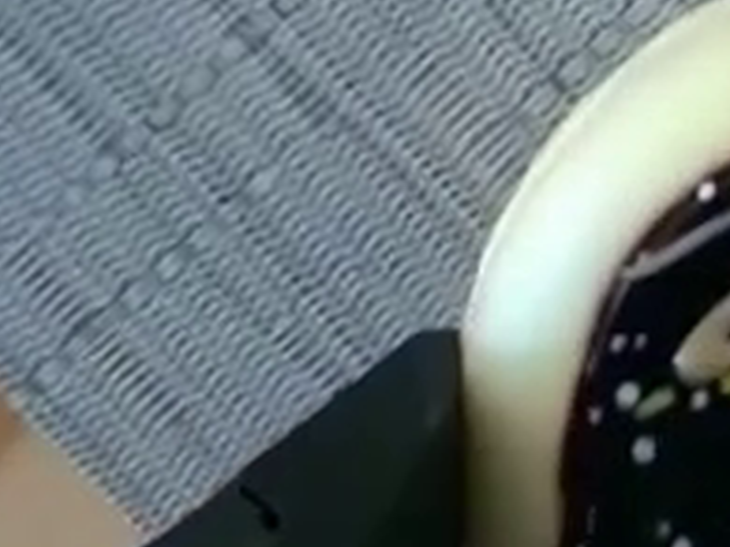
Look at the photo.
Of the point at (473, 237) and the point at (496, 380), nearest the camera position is the point at (496, 380).
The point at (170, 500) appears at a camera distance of 13.8 centimeters.
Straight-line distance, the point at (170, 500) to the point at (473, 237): 4.4 centimeters.
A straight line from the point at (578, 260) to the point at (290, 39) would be 4.6 centimeters long.
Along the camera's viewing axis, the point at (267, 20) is 12.4 centimeters out.
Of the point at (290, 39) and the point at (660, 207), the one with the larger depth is the point at (290, 39).
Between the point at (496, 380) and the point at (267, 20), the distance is 4.8 centimeters.
